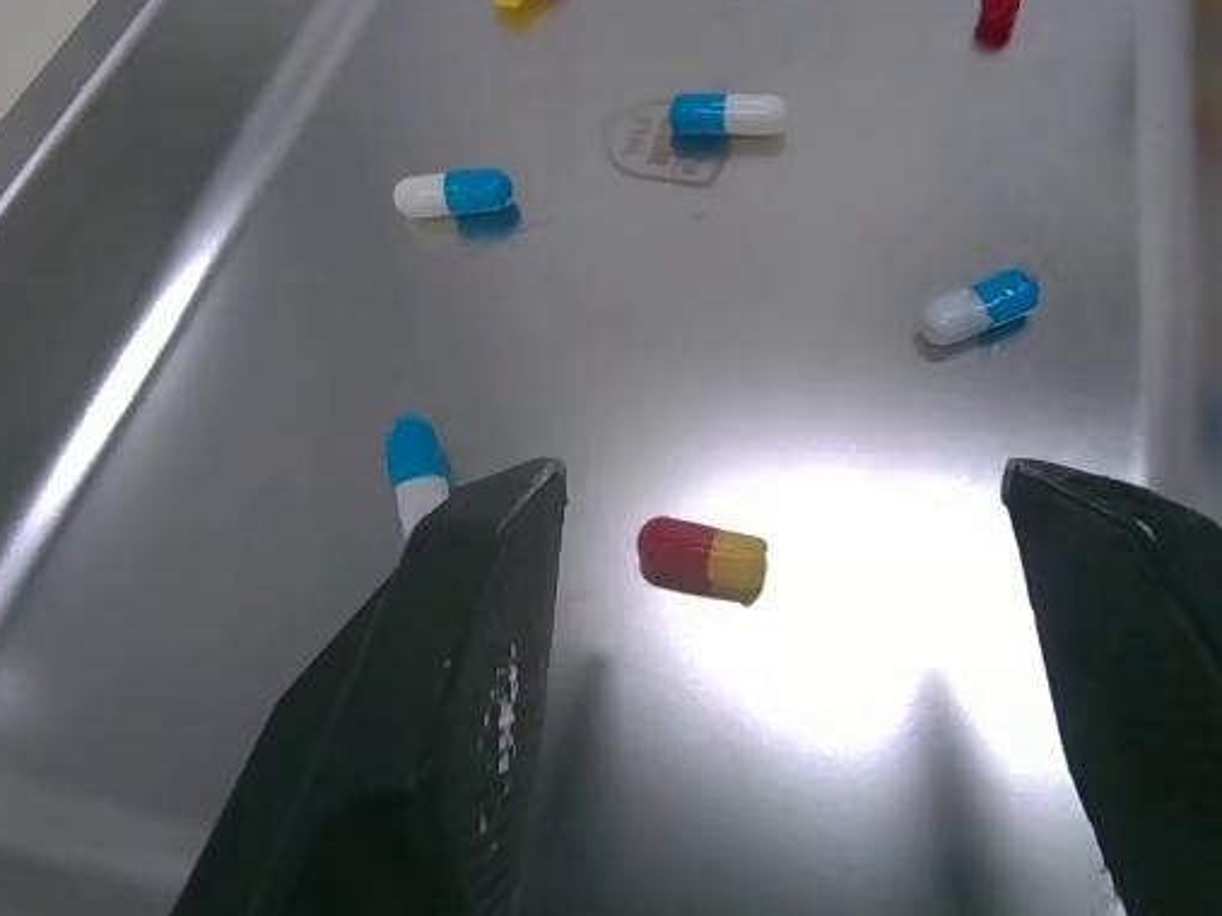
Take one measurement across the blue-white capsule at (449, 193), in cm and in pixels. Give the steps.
Actual size ≈ 2.1 cm
Edge pixels: (393, 197), (511, 189)
Size in pixels = √((511 - 393)² + (197 - 189)²) = 118 px
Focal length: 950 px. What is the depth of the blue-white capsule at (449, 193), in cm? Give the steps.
Depth = focal length × actual size / size in pixels = 950 × 2.1 / 118 = 16.9 cm
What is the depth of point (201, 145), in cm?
17.0
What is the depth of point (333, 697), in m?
0.066
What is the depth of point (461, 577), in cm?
7.4
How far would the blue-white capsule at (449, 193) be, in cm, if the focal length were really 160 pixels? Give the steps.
Depth = focal length × actual size / size in pixels = 160 × 2.1 / 118 = 2.8 cm
